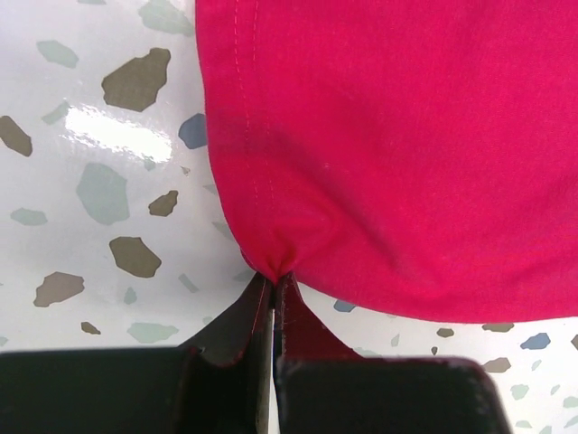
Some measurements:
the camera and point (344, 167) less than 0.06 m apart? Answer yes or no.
no

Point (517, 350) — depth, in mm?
198 mm

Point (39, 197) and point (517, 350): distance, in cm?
24.5 cm

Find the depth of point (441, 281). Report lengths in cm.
16.4 cm

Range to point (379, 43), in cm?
12.0 cm

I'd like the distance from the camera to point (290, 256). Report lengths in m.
0.147 m

